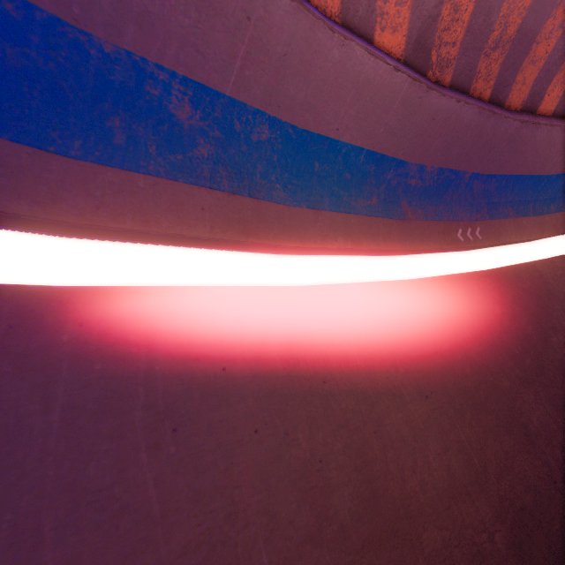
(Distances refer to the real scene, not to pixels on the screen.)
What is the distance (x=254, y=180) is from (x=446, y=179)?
21.2 feet

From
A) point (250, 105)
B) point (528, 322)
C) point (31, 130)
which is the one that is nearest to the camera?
point (31, 130)

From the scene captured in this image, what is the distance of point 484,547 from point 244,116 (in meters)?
8.46

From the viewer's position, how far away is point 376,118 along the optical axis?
6336 mm

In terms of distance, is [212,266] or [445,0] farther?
[445,0]

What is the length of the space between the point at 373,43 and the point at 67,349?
755 centimetres

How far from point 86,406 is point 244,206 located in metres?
3.81

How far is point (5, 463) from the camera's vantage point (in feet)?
8.25

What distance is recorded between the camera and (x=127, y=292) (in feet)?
12.6

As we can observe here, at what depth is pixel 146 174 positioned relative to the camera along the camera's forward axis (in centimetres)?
428

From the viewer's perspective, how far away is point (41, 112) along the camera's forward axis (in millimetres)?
3504

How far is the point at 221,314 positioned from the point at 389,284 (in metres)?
4.64

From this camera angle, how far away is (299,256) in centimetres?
657

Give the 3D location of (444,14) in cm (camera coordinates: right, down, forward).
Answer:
(342, -566, 597)

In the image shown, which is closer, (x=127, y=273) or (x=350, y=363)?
(x=127, y=273)

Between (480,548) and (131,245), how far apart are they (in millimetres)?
7629

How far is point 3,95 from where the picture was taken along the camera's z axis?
10.8ft

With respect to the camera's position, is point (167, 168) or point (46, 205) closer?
point (46, 205)

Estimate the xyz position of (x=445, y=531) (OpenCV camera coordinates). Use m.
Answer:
(2.66, 4.05, 4.61)

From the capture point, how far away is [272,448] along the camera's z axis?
388 centimetres

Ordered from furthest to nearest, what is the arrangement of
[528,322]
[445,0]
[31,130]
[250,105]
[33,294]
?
1. [528,322]
2. [445,0]
3. [250,105]
4. [31,130]
5. [33,294]

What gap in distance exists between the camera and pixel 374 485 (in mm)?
4449

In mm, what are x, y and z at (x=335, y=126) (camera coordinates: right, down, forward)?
(1113, -3301, 5984)
